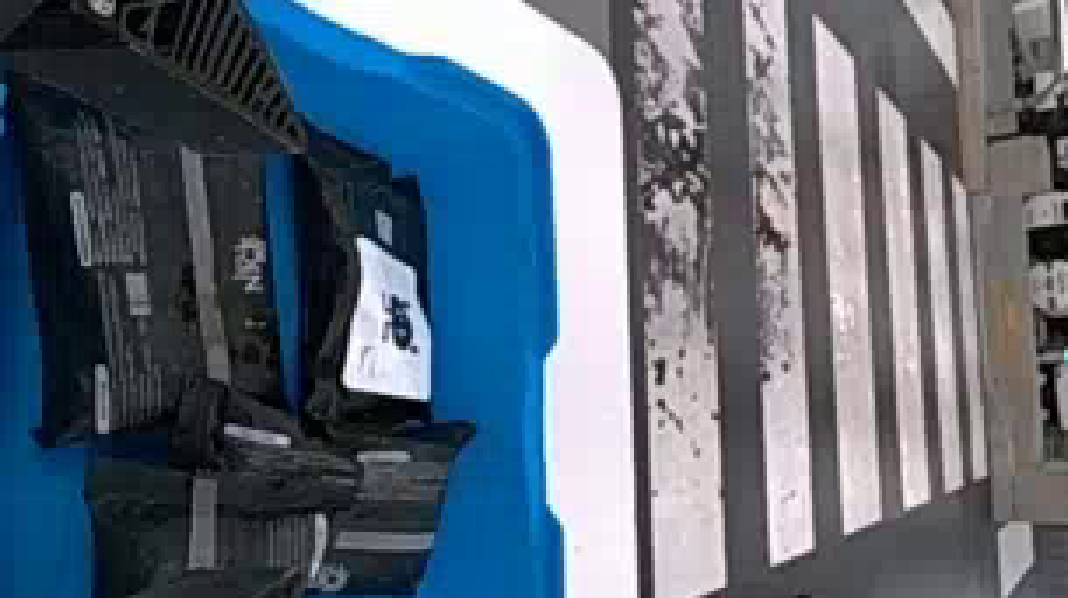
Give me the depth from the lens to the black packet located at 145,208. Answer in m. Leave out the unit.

0.262

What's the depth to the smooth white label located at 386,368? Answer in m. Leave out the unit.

0.324

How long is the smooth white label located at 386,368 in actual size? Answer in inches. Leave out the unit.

2.4

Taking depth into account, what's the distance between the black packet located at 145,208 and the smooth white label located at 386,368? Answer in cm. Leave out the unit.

10.9

